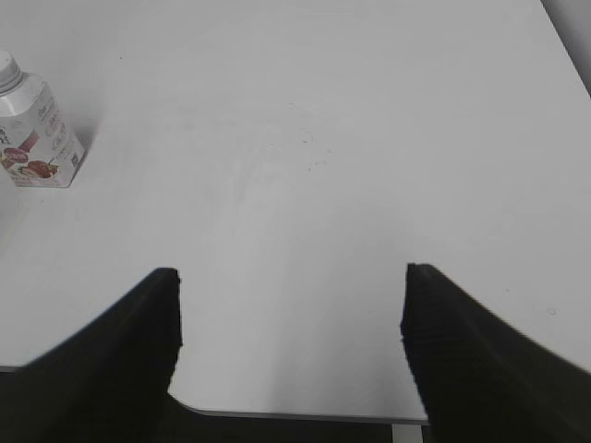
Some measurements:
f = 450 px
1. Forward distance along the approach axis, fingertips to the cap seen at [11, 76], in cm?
28.3 centimetres
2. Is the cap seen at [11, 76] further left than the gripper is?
yes
